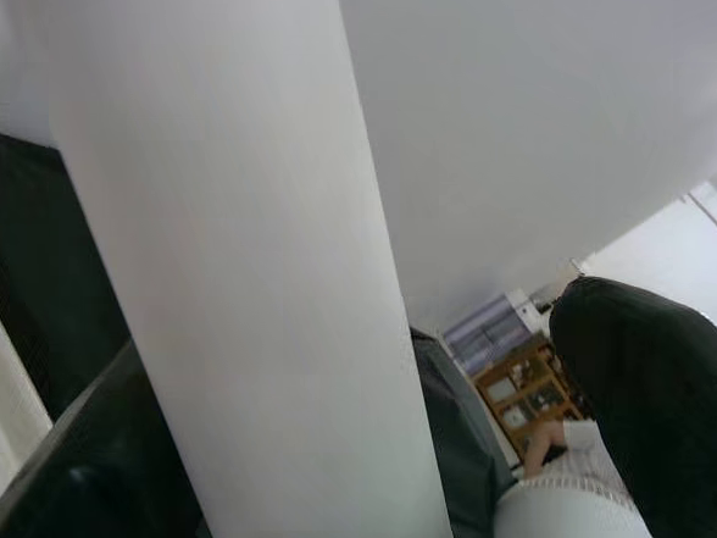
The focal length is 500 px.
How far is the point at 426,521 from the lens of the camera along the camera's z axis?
67 millimetres

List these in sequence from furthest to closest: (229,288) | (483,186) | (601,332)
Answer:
(483,186), (601,332), (229,288)

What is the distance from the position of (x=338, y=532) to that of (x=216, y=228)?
4.3 cm

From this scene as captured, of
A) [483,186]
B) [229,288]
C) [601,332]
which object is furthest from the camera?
[483,186]

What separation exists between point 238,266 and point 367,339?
0.060 feet

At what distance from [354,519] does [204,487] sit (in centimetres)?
2.0

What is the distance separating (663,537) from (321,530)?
1.80 inches

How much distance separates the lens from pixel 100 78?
0.058m

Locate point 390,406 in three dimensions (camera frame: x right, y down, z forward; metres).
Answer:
(0.004, 0.018, 0.064)

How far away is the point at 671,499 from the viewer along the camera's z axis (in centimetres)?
6.5

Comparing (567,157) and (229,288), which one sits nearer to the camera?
(229,288)

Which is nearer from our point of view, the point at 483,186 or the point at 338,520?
the point at 338,520

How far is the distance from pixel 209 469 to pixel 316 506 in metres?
0.015

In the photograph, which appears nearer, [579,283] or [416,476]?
[416,476]

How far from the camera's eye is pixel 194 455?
61 millimetres

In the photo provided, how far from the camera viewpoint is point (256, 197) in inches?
2.21

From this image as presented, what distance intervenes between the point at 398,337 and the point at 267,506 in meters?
0.027

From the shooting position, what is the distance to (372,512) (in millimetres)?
65

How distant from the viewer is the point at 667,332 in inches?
2.66

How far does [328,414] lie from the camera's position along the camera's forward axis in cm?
6.1

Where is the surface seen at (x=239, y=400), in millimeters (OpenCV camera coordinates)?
(-15, 16, 60)

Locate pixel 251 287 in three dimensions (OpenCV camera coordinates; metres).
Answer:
(-0.012, 0.002, 0.057)

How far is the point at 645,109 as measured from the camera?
0.849 metres
